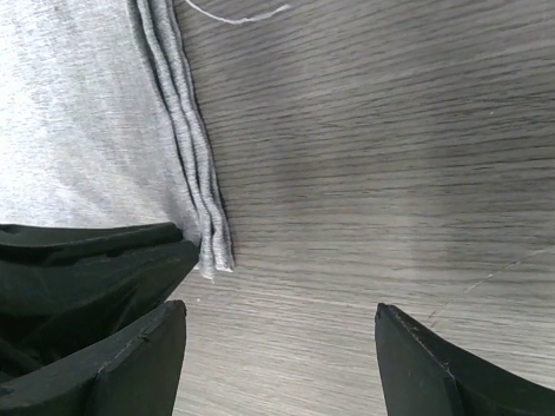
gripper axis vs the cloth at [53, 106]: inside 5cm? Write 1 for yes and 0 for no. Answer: 0
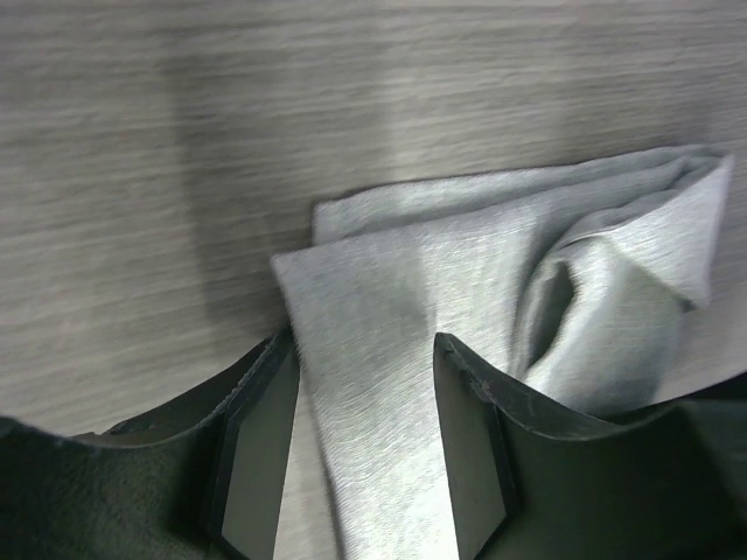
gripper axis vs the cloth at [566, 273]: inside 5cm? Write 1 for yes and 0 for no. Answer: 0
